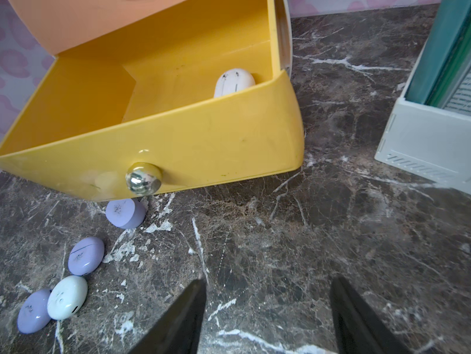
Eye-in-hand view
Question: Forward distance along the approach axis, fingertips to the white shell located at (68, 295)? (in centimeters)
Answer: 10.4 cm

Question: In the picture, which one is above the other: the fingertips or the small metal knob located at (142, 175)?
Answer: the small metal knob located at (142, 175)

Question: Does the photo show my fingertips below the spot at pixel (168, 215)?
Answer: yes

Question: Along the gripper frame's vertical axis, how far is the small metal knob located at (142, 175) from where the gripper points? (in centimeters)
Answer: up by 2.8 cm

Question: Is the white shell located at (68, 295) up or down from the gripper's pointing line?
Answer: down

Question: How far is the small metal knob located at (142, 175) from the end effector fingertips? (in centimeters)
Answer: 10.9 cm

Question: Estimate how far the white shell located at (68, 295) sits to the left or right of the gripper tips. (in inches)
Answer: left by 10.3 in

